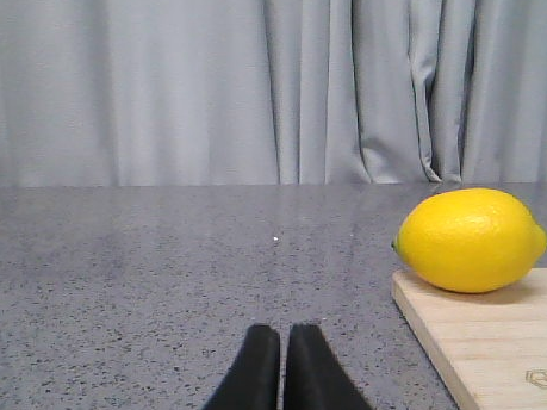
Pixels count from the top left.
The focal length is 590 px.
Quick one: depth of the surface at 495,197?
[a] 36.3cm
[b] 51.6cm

a

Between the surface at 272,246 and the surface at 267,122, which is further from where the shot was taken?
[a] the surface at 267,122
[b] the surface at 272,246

a

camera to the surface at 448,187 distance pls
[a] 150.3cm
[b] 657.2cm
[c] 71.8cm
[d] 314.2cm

c

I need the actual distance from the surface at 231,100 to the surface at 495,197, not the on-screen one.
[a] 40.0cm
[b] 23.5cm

a

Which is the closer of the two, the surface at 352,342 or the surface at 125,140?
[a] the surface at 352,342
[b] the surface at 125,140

a

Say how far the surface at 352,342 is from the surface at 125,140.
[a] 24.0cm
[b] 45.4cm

b

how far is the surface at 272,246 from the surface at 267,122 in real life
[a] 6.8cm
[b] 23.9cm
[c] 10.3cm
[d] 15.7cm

b

